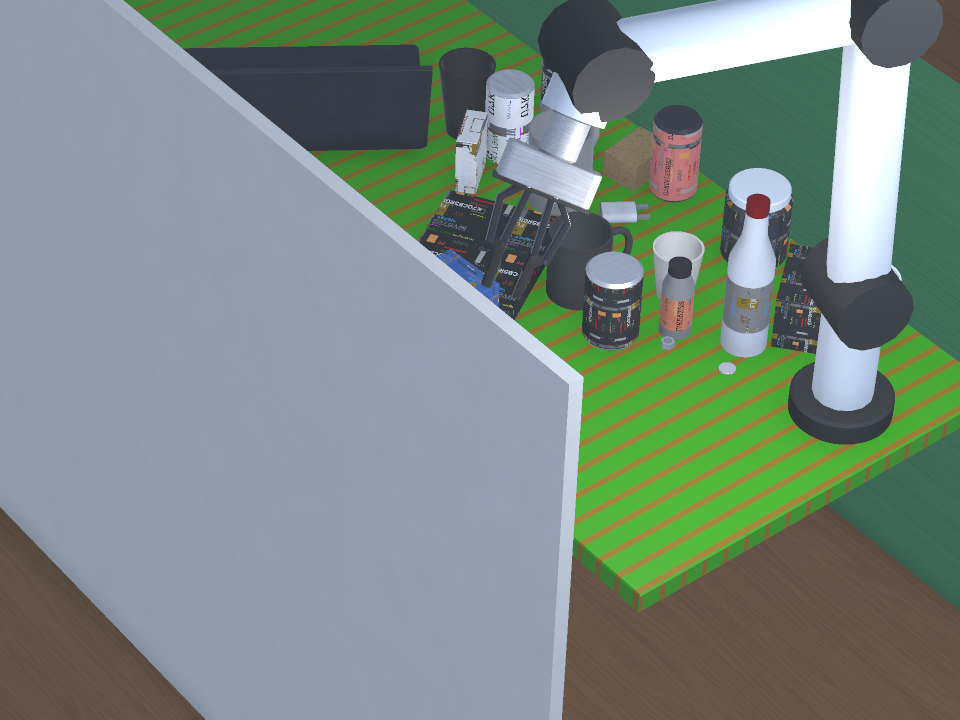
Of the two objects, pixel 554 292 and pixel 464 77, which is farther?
pixel 464 77

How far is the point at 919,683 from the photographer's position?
4540 millimetres

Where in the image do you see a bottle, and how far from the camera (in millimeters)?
(749,284), 3843 millimeters

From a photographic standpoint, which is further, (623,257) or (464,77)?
(464,77)

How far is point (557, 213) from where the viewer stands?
4.132 metres

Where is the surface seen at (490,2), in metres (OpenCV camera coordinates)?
(0.017, -0.588, 5.019)

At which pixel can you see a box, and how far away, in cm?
[471,151], 411.8 cm

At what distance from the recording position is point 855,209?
11.773 ft

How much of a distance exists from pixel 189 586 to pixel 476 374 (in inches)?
40.58

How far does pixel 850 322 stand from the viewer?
12.040 feet

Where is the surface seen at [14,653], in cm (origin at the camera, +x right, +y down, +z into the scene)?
(-69.2, 43.6, 453.9)

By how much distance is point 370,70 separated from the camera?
4.031 metres

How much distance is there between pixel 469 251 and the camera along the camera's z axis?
13.222 ft

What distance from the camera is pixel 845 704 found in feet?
14.776

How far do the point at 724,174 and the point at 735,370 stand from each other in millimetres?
845

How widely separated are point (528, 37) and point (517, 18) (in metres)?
0.036

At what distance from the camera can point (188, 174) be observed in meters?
3.773

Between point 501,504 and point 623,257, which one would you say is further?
point 623,257

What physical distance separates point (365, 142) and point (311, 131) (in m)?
0.083
